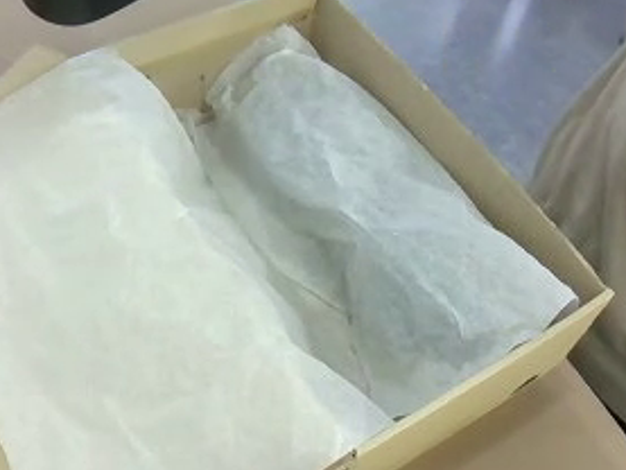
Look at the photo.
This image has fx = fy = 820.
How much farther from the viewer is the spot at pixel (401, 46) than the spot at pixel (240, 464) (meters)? 1.8 m
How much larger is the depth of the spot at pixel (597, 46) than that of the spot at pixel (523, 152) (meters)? 0.4 m
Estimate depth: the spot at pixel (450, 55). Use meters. 2.3 m
